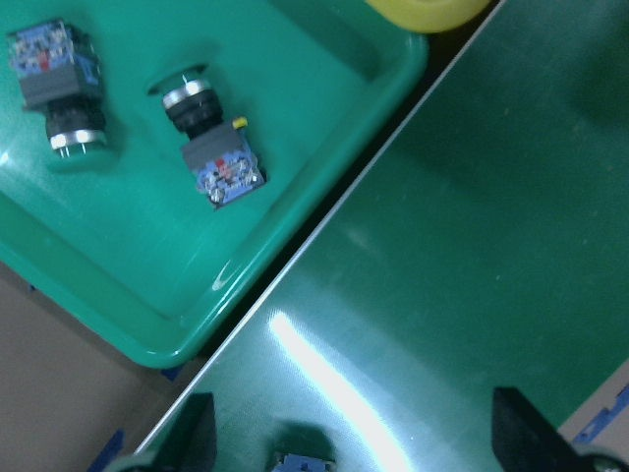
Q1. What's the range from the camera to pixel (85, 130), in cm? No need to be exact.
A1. Approximately 25 cm.

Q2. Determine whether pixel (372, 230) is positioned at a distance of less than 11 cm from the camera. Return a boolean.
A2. false

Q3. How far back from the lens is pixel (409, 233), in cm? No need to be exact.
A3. It's 21 cm away.

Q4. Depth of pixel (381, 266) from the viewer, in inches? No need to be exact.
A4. Maybe 8 in.

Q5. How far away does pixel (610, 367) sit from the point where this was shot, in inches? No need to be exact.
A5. Roughly 8 in.

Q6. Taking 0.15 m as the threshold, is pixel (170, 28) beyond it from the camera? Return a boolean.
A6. true

